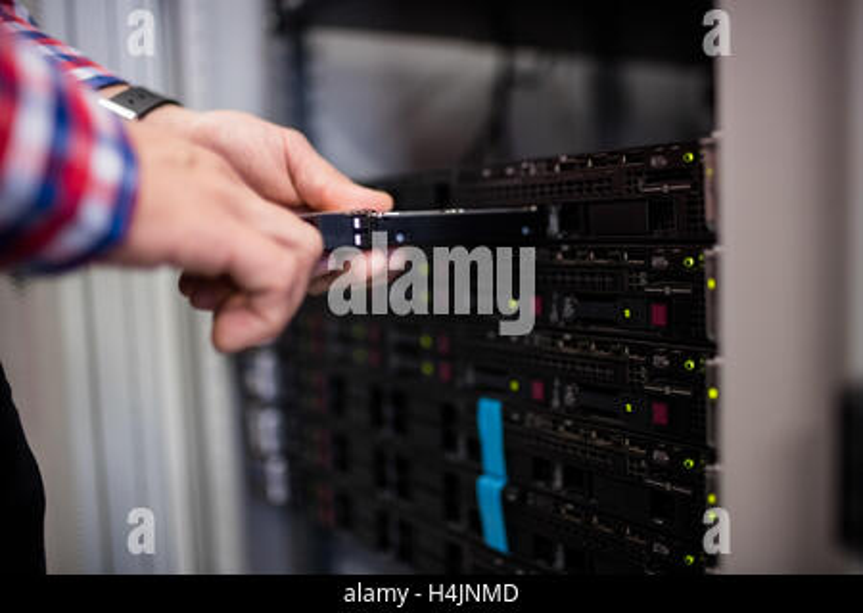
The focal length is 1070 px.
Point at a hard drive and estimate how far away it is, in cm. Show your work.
Position in the image: (430, 227)
Edges: (307, 221), (543, 225)
Size in pixels = √((543 − 307)² + (225 − 221)²) = 236 px
Physical size ≈ 12.0 cm
Depth = focal length × physical size / size in pixels = 1070 × 12.0 / 236 = 54.4 cm
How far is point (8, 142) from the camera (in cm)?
39.2
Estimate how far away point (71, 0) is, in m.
0.680
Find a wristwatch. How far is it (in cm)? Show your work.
Position in the image: (135, 102)
Edges: (100, 104), (175, 100)
Size in pixels = √((175 − 100)² + (104 − 100)²) = 75 px
Physical size ≈ 4.1 cm
Depth = focal length × physical size / size in pixels = 1070 × 4.1 / 75 = 58.5 cm
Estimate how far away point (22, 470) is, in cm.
56.4
